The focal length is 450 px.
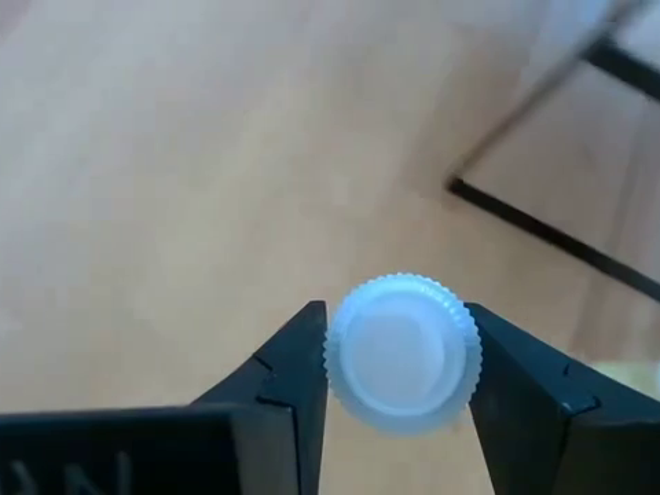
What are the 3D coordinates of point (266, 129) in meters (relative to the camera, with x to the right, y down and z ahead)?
(-0.038, -0.071, 0.272)

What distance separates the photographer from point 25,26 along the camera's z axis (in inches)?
10.57

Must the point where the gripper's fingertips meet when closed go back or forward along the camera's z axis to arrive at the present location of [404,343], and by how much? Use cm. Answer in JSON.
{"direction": "back", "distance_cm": 2.2}

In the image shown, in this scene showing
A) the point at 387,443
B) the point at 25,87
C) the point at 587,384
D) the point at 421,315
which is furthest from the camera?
the point at 25,87

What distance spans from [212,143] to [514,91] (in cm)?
20.5

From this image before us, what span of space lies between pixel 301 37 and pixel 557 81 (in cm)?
18.2

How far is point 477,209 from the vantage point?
276mm

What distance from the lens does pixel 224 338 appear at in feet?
0.79

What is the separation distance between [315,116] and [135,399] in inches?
7.40

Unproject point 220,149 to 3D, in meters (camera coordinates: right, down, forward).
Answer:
(-0.064, -0.058, 0.266)

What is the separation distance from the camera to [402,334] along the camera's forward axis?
0.286 feet

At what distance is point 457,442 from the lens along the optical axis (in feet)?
0.79

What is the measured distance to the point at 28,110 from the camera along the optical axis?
25.7cm

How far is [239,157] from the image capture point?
0.872 ft

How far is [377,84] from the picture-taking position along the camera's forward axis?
28.8 cm

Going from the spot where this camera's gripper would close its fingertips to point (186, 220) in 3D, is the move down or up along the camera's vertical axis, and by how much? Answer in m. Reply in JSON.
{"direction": "up", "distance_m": 0.035}

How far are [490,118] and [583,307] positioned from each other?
137 mm

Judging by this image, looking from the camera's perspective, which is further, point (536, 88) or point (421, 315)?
point (536, 88)

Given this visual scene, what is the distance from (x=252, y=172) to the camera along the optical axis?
0.26 metres

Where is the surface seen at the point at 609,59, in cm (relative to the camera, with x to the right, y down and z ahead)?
(9.2, -6.2, 14.0)

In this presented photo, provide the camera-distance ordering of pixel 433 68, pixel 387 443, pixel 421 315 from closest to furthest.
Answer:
pixel 421 315, pixel 387 443, pixel 433 68

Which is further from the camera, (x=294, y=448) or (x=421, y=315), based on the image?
(x=421, y=315)

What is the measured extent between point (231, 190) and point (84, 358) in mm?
115

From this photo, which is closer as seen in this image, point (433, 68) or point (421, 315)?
point (421, 315)

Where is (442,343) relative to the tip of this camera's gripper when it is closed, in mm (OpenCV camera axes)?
(5, -1, -22)

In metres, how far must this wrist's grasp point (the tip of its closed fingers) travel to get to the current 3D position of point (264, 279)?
0.15

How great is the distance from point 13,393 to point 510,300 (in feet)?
0.89
